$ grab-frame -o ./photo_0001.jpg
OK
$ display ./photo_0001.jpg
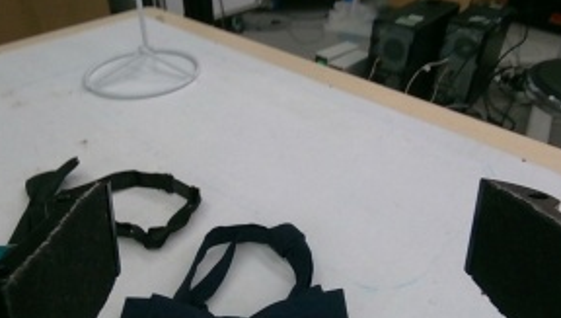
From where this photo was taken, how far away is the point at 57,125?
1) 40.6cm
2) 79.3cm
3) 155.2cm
1) 40.6cm
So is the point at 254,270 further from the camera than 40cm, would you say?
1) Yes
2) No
2) No
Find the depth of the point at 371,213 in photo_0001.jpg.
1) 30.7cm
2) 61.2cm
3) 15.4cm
1) 30.7cm
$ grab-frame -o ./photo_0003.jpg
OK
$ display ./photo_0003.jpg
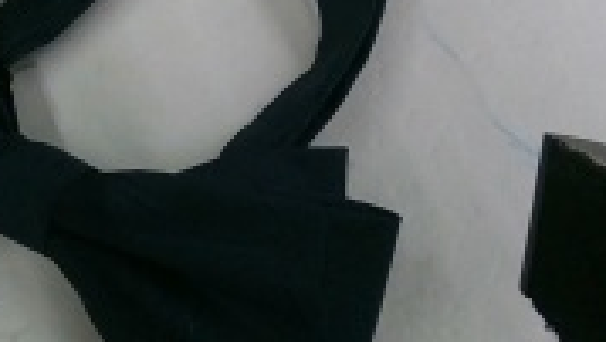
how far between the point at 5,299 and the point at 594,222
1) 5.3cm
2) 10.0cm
2) 10.0cm
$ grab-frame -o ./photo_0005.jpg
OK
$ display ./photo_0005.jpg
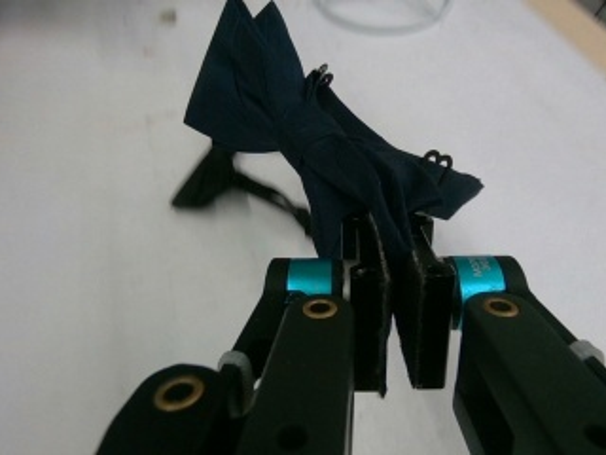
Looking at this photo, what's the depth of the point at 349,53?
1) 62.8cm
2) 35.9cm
2) 35.9cm
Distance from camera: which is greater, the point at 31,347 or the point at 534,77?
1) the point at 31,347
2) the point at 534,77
2) the point at 534,77
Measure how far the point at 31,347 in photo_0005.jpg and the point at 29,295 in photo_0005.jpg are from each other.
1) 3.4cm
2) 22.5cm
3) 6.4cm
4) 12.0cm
1) 3.4cm
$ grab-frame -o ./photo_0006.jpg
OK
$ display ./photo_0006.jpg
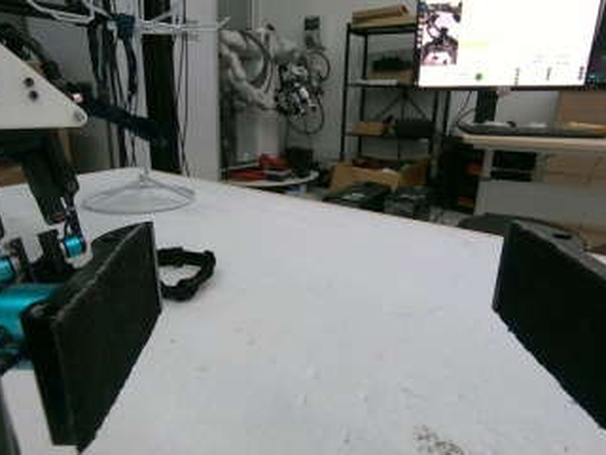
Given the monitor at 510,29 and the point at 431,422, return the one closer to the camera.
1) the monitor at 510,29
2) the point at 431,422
2) the point at 431,422
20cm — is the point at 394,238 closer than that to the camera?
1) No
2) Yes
1) No
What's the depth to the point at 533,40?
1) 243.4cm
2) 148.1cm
2) 148.1cm
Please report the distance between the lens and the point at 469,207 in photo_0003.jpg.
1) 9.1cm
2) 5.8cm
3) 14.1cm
3) 14.1cm
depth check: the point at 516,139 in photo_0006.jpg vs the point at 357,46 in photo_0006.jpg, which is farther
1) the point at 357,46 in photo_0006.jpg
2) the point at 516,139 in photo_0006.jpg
1) the point at 357,46 in photo_0006.jpg
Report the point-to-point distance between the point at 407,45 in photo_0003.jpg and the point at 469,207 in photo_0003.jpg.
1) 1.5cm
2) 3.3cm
2) 3.3cm
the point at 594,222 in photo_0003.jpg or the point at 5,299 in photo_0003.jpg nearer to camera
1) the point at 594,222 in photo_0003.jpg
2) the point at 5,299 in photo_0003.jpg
1) the point at 594,222 in photo_0003.jpg
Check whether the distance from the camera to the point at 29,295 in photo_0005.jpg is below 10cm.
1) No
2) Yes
1) No
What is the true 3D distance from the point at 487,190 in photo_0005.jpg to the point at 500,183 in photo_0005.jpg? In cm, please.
1.2cm.
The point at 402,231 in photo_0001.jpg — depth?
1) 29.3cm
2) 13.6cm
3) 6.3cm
1) 29.3cm
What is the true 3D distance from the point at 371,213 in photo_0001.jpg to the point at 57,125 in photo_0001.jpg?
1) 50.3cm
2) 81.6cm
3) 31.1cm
3) 31.1cm
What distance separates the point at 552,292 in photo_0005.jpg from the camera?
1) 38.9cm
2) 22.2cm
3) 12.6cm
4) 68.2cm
2) 22.2cm
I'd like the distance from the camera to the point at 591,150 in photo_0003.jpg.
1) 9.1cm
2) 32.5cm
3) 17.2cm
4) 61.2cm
1) 9.1cm
